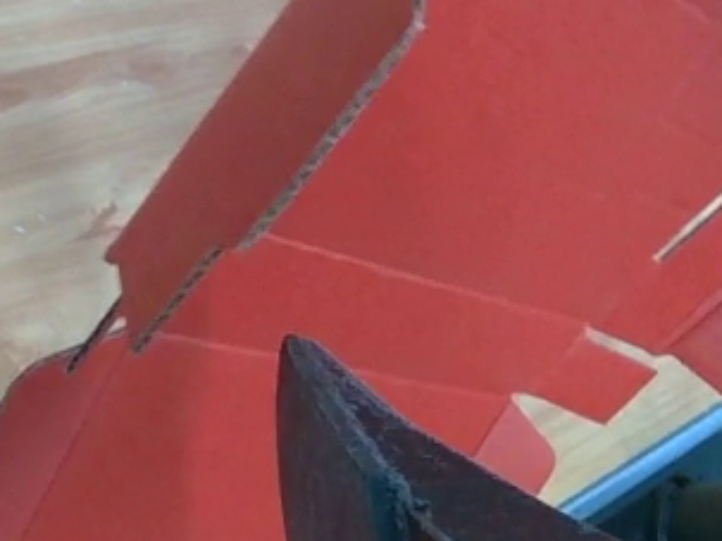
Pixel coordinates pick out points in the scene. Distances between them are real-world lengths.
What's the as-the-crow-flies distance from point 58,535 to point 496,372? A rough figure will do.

Looks like 10 cm.

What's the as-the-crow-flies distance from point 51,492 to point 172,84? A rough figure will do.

Looks like 29 cm.

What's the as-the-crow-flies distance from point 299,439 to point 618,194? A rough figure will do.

Looks like 11 cm.

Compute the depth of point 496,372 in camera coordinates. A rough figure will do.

Maybe 24 cm.

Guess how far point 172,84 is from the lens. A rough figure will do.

44 cm from the camera.

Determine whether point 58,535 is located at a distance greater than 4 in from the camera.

Yes.

